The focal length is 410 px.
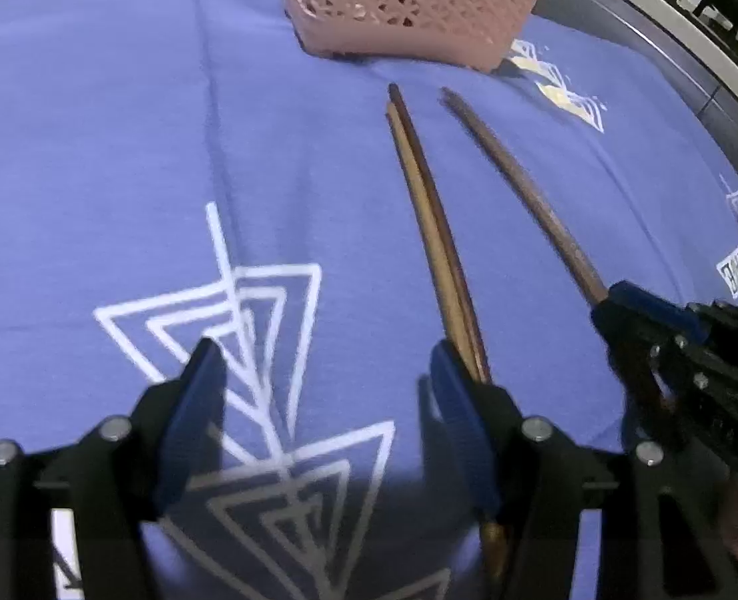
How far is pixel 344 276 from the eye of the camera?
0.505ft

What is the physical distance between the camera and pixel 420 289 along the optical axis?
0.162 m

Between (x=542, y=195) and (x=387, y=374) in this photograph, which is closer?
(x=387, y=374)

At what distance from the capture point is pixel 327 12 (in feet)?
0.621

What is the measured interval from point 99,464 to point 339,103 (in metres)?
0.195

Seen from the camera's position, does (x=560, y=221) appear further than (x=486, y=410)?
Yes

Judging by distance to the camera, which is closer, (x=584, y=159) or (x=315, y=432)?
(x=315, y=432)

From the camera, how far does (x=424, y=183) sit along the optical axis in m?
0.180

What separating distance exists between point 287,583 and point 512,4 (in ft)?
1.061

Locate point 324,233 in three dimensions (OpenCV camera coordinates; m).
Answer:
(-0.017, -0.026, 0.159)

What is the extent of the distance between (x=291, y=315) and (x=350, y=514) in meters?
0.071

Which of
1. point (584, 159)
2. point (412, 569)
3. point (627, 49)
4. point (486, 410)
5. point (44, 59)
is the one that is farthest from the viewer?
point (627, 49)

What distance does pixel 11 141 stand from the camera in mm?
129

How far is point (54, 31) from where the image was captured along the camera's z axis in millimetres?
168

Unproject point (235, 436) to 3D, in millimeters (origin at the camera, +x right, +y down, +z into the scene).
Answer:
(-40, 43, 119)

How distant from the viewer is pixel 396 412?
0.454 feet

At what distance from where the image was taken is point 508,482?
0.239 feet

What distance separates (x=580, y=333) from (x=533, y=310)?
1.17 inches

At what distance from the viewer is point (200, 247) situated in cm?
14.0

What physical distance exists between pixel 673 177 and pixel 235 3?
0.402 meters

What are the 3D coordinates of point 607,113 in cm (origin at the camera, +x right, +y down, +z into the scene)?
(22.6, -16.2, 30.5)

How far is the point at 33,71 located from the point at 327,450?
251 mm

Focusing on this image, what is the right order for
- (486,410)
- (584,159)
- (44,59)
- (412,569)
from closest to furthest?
(486,410)
(412,569)
(44,59)
(584,159)
